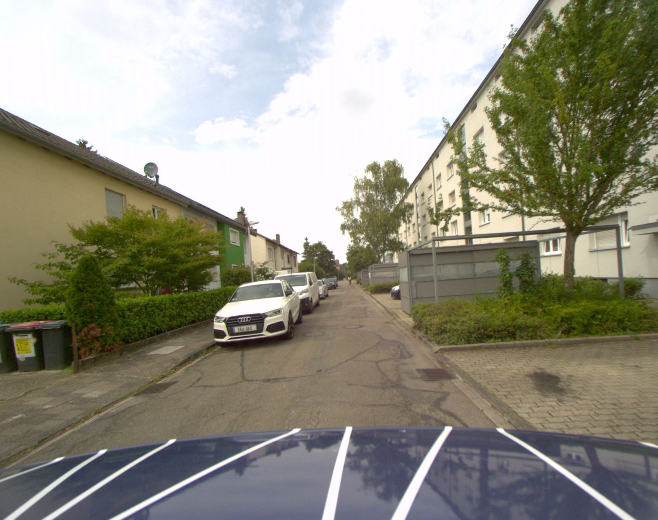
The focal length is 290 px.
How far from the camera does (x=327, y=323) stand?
10.4 meters

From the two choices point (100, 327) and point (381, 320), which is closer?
point (100, 327)

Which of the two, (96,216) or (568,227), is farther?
(96,216)

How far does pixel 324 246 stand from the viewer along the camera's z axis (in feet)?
261

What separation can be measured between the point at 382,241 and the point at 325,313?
2299 cm

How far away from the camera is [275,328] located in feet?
22.4

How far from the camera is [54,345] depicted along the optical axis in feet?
18.9

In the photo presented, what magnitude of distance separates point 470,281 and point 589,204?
13.2 feet

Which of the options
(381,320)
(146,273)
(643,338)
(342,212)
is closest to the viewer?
(643,338)

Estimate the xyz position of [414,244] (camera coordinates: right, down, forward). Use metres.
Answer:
(13.24, -2.23, 44.27)

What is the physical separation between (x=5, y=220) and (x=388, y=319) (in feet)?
36.8

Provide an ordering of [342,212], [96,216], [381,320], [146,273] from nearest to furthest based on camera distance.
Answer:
1. [146,273]
2. [381,320]
3. [96,216]
4. [342,212]

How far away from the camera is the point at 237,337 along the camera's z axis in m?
6.61

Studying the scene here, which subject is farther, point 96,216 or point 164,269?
point 96,216

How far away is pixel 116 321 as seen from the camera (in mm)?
6594

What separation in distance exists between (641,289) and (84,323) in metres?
15.4

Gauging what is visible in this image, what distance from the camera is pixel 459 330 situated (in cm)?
571

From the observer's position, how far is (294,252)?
160 feet

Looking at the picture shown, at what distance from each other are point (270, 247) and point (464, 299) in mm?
28818

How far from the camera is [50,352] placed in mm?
5766

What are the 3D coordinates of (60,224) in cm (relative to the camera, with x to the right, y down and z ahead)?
(-831, -106, 990)

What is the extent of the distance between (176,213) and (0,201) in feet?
26.4

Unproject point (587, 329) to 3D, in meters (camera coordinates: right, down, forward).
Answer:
(5.13, 1.36, 5.39)
